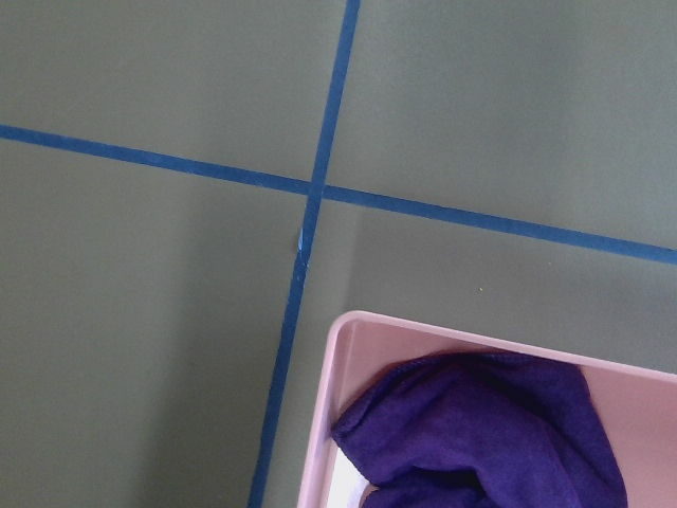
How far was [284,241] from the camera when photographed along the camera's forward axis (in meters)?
0.353

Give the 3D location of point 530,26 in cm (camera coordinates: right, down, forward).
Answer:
(13.6, -16.1, 34.9)

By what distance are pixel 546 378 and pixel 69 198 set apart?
360 millimetres

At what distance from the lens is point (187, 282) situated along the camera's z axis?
35.6cm

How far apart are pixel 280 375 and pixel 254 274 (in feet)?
0.244

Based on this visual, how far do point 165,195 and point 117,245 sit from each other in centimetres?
5.1

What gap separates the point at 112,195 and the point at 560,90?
333 millimetres

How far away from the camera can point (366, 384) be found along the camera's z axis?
1.111ft

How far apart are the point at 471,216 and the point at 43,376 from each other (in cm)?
33.2

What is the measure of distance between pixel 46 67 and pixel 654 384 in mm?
494

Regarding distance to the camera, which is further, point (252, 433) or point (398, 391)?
point (252, 433)

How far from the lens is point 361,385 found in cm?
33.9

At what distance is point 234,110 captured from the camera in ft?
1.180

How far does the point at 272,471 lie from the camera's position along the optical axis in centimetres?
34.6

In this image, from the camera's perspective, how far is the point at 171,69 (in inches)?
14.33

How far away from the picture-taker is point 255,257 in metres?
0.354

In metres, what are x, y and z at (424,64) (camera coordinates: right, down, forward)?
(0.061, -0.136, 0.353)

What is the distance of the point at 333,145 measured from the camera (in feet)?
1.162

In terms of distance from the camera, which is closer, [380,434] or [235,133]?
[380,434]

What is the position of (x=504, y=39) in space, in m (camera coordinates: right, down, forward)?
(0.118, -0.152, 0.350)
